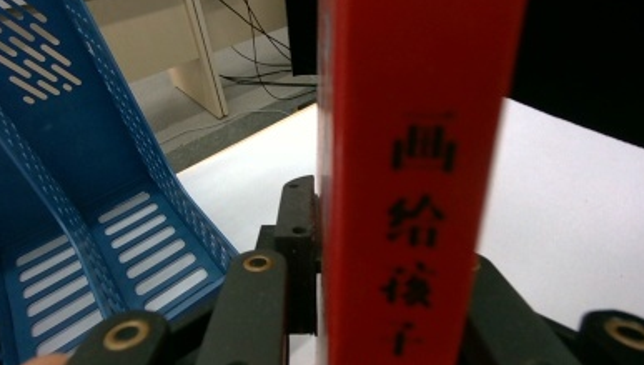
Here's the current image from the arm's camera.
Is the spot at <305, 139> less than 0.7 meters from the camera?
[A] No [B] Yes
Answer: [B] Yes
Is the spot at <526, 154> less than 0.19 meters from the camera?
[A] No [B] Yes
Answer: [A] No
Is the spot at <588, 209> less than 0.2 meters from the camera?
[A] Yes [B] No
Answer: [B] No
